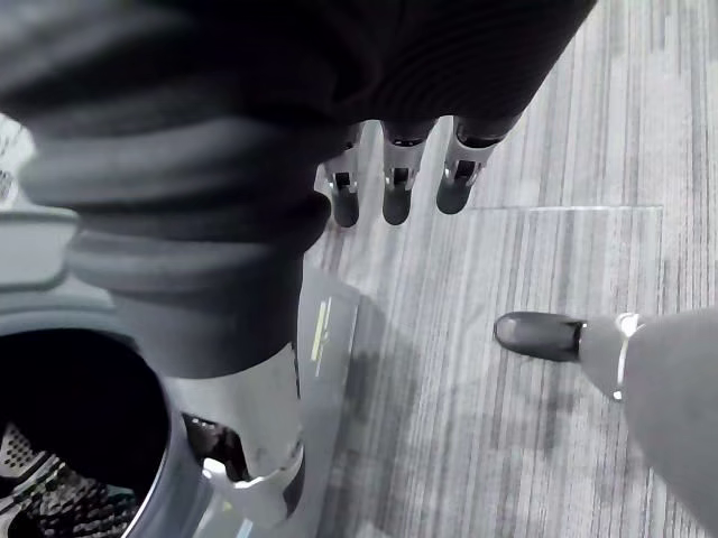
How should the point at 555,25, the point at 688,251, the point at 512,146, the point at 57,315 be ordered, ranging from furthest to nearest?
the point at 512,146 → the point at 688,251 → the point at 57,315 → the point at 555,25

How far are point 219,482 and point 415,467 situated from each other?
0.571m

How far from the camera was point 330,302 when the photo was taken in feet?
1.930

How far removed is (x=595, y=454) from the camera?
0.473 meters

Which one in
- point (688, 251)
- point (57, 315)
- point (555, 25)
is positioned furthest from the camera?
point (688, 251)

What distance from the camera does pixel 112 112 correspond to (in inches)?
1.73

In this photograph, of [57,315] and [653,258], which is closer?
[57,315]

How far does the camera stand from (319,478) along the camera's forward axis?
57.1cm

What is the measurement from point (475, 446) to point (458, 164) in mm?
528

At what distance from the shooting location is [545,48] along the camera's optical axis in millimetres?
64

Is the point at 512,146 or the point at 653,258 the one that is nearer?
the point at 653,258

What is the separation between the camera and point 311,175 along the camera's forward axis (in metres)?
0.061

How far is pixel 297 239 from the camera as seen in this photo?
62 millimetres

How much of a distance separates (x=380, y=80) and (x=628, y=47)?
826 mm

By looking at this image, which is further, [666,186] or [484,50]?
[666,186]

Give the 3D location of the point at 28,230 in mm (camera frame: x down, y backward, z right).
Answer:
(-36, -231, -222)

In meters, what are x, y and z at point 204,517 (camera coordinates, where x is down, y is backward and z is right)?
(0.269, -0.386, -0.166)

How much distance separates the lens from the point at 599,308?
51.3 cm

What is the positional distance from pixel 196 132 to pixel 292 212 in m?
0.019

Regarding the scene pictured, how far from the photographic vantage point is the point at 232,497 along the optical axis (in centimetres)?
8.2

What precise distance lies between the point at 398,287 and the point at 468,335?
0.515 feet

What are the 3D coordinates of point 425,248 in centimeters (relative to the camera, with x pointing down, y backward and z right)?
(-6.6, -65.9, 14.8)

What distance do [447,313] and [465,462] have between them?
24.1cm
